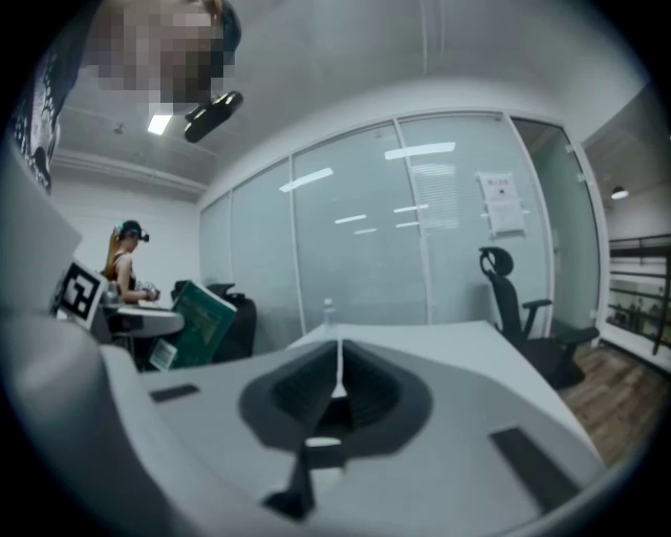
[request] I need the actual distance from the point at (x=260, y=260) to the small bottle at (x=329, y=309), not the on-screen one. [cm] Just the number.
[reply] 128.6
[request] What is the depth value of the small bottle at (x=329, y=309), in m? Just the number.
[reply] 0.711
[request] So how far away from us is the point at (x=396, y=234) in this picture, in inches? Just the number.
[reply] 43.9
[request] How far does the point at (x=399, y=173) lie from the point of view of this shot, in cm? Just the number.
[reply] 108.6
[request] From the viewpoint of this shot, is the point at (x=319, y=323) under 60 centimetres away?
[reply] No.
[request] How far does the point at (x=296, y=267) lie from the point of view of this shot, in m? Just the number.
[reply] 1.460
